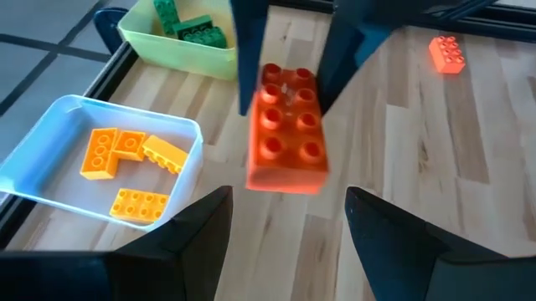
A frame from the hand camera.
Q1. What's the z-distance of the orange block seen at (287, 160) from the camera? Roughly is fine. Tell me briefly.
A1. The depth is 11cm.

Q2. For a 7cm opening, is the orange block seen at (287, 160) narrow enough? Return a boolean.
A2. true

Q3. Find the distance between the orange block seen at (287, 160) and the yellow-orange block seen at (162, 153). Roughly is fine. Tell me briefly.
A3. Best guess: 25cm.

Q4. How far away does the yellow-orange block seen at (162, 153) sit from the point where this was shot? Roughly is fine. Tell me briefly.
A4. Close to 32cm.

